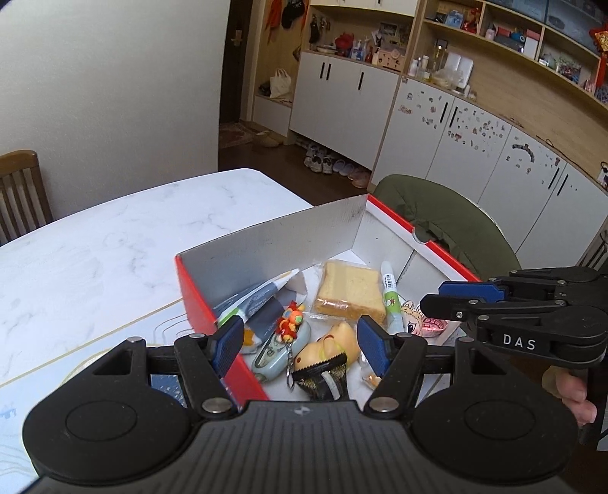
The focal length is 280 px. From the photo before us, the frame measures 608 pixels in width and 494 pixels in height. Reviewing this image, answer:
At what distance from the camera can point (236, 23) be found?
6.939 feet

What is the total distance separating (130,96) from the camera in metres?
0.838

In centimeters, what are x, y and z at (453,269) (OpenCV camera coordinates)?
(18.6, 2.0, 31.4)

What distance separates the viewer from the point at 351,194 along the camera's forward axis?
2.138m

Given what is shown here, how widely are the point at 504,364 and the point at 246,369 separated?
0.513ft

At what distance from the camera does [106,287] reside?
325 millimetres

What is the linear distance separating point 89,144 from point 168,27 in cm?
55.2

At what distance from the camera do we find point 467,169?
4.982 feet

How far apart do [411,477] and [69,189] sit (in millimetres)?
1288

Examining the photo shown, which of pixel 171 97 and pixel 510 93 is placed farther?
pixel 510 93

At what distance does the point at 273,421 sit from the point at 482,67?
222.7cm

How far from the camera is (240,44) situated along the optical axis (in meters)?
2.317

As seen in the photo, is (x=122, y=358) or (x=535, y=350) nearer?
(x=122, y=358)

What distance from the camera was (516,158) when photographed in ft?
4.120

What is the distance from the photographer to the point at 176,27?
0.774 metres

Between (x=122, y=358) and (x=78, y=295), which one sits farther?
(x=78, y=295)

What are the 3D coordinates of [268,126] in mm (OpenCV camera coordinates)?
(-341, -1317, 2735)
